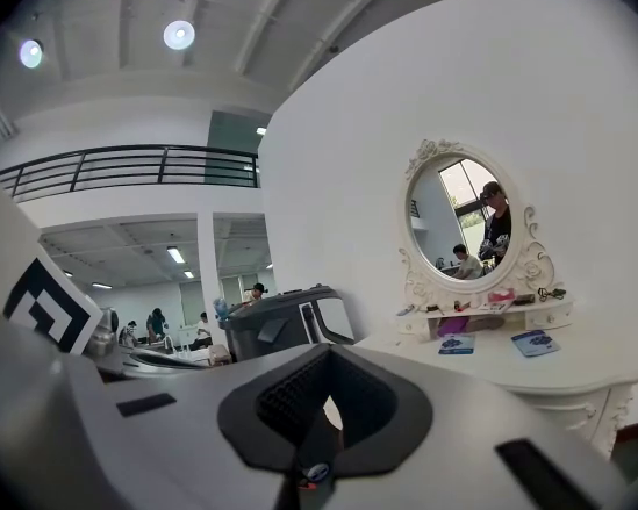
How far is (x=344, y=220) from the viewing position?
5.178ft

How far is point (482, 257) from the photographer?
2.397 feet

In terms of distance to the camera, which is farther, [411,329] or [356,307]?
[356,307]

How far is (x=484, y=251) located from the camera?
72.2 centimetres

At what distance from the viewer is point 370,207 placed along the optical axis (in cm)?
133.0

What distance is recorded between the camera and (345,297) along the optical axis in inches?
64.58

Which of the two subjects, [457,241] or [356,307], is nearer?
[457,241]

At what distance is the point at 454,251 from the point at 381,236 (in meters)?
0.534

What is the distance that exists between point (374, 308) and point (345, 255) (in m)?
0.543

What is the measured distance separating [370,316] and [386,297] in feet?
0.847

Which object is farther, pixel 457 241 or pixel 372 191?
pixel 372 191

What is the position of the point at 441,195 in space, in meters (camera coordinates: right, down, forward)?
(0.715, -0.355, 0.878)

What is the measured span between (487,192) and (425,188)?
0.364 m

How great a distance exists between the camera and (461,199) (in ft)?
2.567

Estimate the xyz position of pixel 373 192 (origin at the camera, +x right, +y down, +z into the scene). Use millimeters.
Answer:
(421, -490, 1287)

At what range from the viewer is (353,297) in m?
1.551

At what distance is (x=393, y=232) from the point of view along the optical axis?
1.191 m

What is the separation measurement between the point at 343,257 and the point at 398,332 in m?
0.827

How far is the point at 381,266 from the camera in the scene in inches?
50.80

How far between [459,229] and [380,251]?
1.905ft

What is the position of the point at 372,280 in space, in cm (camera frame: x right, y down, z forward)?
(43.1, 20.6, 136.9)
